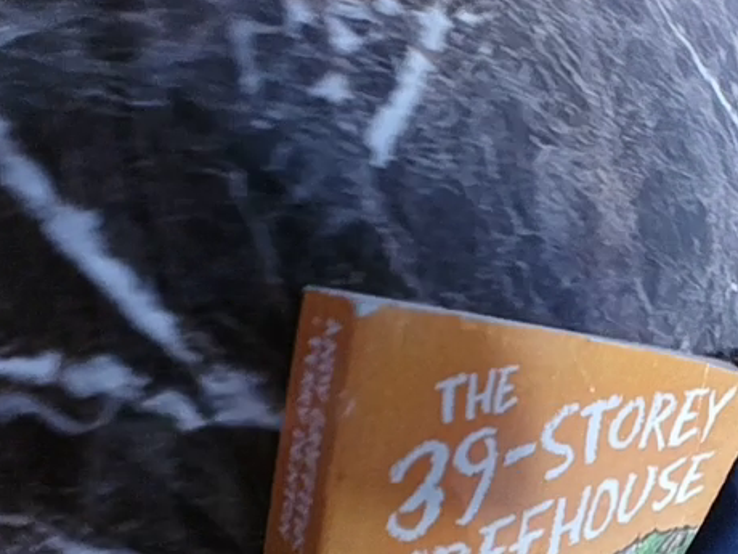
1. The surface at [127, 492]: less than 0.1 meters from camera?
Yep.
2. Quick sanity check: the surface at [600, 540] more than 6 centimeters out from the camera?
Yep.
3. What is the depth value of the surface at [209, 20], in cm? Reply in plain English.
The camera sees the surface at [209, 20] at a depth of 8.3 centimeters.
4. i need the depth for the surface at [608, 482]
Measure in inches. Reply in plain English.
From the lens, the surface at [608, 482] is about 4.4 inches away.
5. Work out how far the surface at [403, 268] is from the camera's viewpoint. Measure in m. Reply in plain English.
Measured from the camera, the surface at [403, 268] is 0.109 meters away.
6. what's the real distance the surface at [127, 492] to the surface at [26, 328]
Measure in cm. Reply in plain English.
The vector from the surface at [127, 492] to the surface at [26, 328] has a length of 3.2 centimeters.
